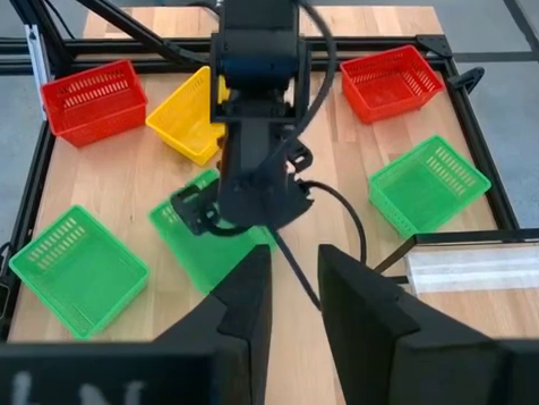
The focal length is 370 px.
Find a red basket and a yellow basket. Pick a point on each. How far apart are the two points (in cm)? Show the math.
Red basket: pixel (94, 100), depth ≈ 65.3 cm
Yellow basket: pixel (178, 120), depth ≈ 62.3 cm
Difference in the image plane ≈ 16.4 cm
Depth difference = 65.3 - 62.3 = 3.0 cm
Straight-line distance = √(difference in the image plane² + depth difference²) = √(16.4² + 3.0²) = 16.7 cm
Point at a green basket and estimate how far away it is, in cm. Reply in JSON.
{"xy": [77, 267], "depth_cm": 52.7}
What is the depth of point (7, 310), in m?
0.493
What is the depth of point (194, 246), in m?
0.545
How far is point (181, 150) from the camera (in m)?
0.589
